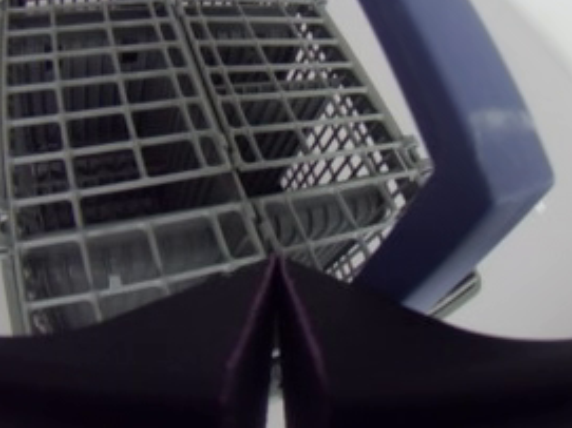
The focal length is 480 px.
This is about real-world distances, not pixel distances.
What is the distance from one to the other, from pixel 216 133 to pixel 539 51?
1.859ft

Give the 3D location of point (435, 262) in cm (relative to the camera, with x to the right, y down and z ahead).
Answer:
(2.3, 0.8, 7.1)

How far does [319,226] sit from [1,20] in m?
0.133

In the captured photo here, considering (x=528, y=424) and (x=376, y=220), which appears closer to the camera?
(x=528, y=424)

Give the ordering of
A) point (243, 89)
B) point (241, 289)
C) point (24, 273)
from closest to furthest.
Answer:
point (241, 289)
point (24, 273)
point (243, 89)

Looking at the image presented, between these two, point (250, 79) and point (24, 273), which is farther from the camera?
point (250, 79)

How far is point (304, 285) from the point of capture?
0.264ft

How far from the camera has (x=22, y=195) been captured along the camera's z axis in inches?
4.85

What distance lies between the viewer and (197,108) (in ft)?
0.499

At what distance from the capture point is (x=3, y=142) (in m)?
0.125

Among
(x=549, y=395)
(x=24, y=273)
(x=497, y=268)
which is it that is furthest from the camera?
(x=497, y=268)

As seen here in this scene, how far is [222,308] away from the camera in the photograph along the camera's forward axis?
0.071 metres

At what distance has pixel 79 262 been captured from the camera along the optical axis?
0.121 meters

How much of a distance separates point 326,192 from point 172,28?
8.2 centimetres

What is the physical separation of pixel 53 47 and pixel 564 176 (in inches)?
17.99

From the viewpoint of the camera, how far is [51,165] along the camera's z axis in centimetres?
13.5

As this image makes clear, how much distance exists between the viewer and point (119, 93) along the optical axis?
0.144m

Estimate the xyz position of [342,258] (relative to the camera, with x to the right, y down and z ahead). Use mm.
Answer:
(17, 14, 146)

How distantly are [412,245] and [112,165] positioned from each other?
0.329 feet

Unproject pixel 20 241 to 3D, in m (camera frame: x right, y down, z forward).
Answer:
(-0.069, 0.009, 0.111)

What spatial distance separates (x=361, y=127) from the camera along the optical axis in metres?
0.172

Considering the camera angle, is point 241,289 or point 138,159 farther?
point 138,159
